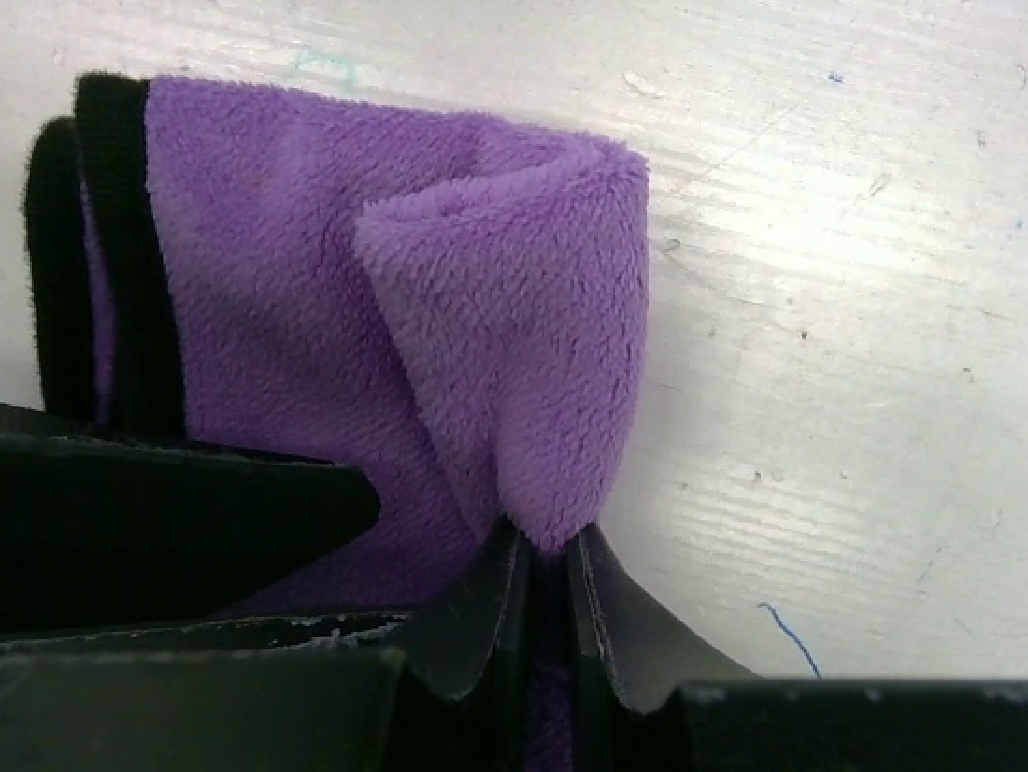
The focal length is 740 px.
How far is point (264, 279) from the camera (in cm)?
12.4
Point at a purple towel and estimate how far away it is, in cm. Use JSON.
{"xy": [393, 292], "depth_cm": 11.1}
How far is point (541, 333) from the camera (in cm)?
11.2
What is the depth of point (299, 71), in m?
0.141
